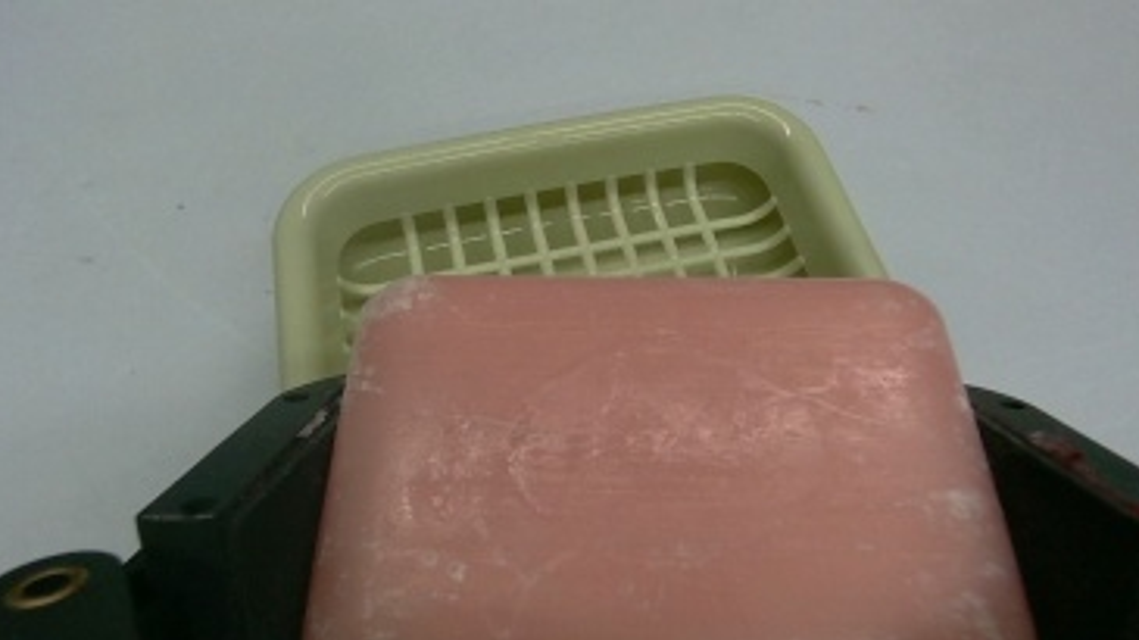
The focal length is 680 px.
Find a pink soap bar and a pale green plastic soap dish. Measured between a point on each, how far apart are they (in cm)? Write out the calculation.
Pink soap bar: pixel (663, 522), depth ≈ 6.6 cm
Pale green plastic soap dish: pixel (688, 188), depth ≈ 16.5 cm
Offset in the image plane ≈ 6.3 cm
Depth offset = 16.5 - 6.6 = 9.9 cm
Distance = √(offset in the image plane² + depth offset²) = √(6.3² + 9.9²) = 11.7 cm
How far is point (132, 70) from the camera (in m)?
0.204
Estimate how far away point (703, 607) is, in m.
0.062
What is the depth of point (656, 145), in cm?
15.7
